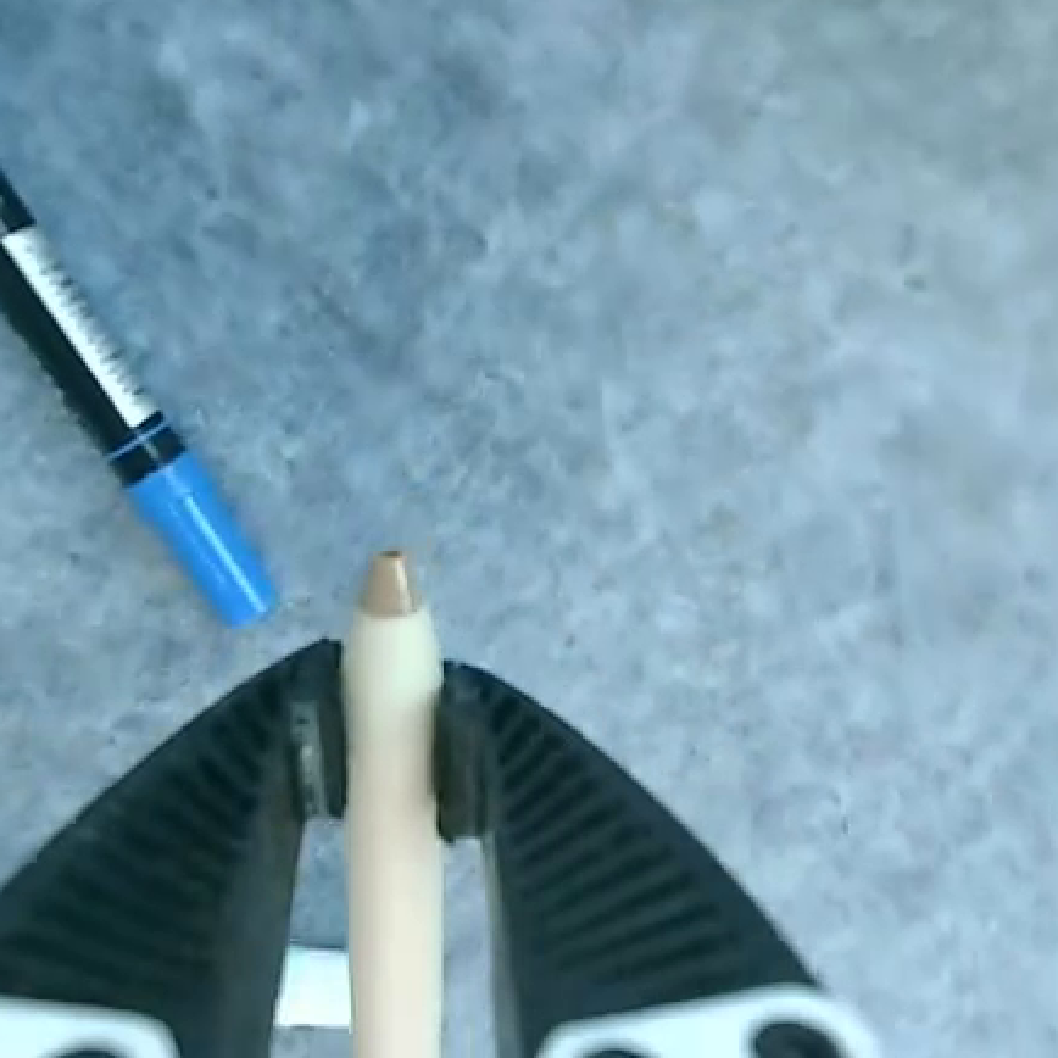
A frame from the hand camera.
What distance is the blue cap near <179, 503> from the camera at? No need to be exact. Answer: 15 centimeters
